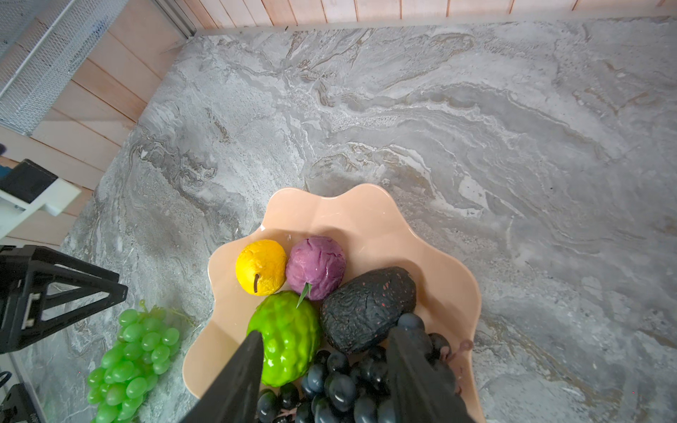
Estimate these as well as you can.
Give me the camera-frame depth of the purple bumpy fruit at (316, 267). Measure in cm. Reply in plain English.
In this image, the depth of the purple bumpy fruit at (316, 267) is roughly 20.5 cm.

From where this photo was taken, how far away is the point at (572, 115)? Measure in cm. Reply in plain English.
Along the camera's viewing axis, the point at (572, 115) is 23.1 cm out.

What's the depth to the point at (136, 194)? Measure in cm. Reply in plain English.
Seen from the camera, the point at (136, 194) lies at a depth of 45.1 cm.

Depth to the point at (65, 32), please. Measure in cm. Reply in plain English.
The depth of the point at (65, 32) is 39.5 cm.

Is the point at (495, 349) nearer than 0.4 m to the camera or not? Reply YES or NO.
YES

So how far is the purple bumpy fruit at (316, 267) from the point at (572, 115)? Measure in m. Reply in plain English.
As the crow flies, the purple bumpy fruit at (316, 267) to the point at (572, 115) is 0.284 m.

